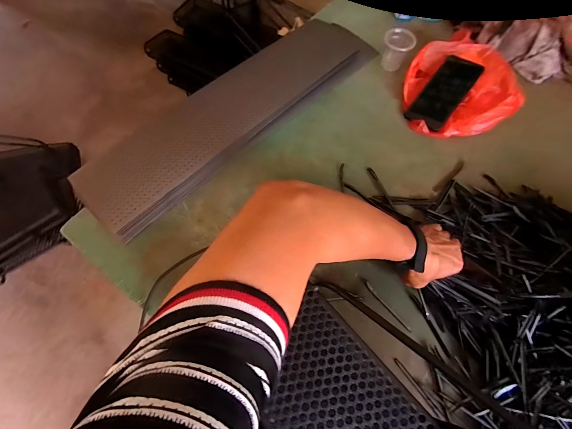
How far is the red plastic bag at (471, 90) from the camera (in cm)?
59.1
